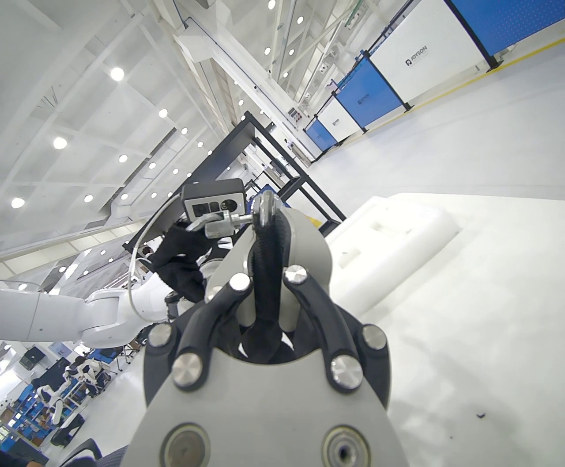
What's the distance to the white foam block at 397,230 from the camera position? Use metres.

It's about 0.347 metres away.

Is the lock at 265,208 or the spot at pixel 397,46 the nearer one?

Should be the lock at 265,208.

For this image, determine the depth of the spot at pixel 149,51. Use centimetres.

It's roughly 357.5 centimetres from the lens.

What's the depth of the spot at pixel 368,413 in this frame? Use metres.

Around 0.049 metres.

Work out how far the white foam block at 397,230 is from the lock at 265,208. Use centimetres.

It's about 31.9 centimetres.

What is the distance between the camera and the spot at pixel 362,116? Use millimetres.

About 4066 millimetres.

